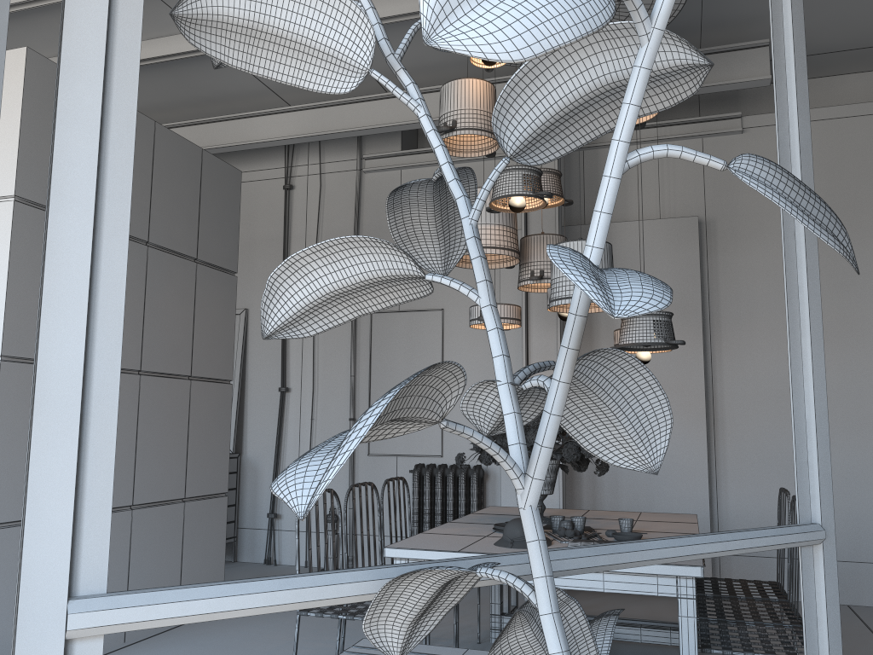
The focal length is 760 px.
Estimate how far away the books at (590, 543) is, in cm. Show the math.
Endpoints: (566, 544), (615, 543)
Actual size ≈ 19.8 cm
Size in the image = √((615 − 566)² + (544 − 543)²) = 49 px
Depth = focal length × actual size ÷ size in the image = 760 × 19.8 ÷ 49 = 307.1 cm
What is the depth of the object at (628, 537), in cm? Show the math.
Endpoints: (609, 536), (642, 536)
Actual size ≈ 14.6 cm
Size in the image = 642 − 609 = 33 px
Depth = focal length × actual size ÷ size in the image = 760 × 14.6 ÷ 33 = 336.2 cm
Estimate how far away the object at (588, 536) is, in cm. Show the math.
Endpoints: (547, 538), (605, 538)
Actual size ≈ 26.2 cm
Size in the image = 605 − 547 = 58 px
Depth = focal length × actual size ÷ size in the image = 760 × 26.2 ÷ 58 = 343.3 cm
